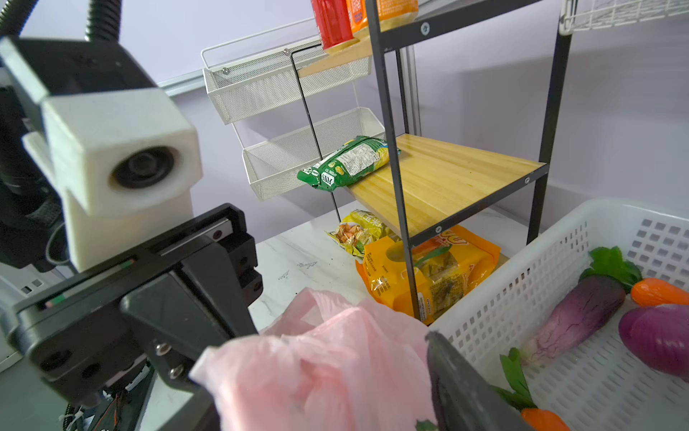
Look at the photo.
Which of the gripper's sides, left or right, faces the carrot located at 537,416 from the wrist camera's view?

Right.

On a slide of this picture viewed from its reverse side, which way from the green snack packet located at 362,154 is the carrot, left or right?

Left.

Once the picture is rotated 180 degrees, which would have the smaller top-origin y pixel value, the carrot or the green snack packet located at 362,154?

The carrot.

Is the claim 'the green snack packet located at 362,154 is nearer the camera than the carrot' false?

Yes.

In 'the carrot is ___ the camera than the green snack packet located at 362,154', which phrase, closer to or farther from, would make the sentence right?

Closer to.

